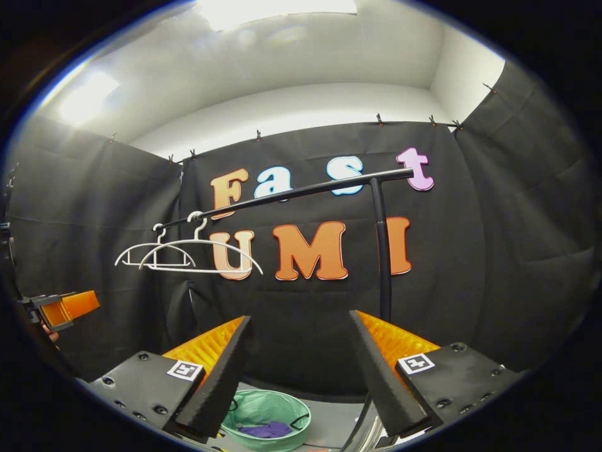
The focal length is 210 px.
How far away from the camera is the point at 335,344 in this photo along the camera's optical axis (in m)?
0.907

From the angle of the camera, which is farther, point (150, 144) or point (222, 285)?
point (150, 144)

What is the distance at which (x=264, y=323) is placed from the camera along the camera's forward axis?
1040 millimetres

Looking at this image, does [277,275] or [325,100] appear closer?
[277,275]

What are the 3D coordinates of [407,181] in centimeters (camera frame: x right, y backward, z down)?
(57.3, -96.0, -27.2)

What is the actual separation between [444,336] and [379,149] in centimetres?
127.2

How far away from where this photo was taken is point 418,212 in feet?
3.014

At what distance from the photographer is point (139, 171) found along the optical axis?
1063 mm

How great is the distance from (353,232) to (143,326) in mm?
1407

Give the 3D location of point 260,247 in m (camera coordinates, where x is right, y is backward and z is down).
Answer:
(-0.232, -1.138, 0.141)

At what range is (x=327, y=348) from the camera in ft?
2.992

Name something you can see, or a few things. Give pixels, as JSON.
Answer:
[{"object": "grey floor", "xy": [330, 427]}, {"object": "white hangers", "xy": [187, 256]}]

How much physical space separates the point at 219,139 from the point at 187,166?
2.266ft

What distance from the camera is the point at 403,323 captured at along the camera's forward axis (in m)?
0.840

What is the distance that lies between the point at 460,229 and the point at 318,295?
0.875 m

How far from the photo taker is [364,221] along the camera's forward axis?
98.6 centimetres

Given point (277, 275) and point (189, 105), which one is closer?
point (277, 275)

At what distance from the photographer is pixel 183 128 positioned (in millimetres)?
2186
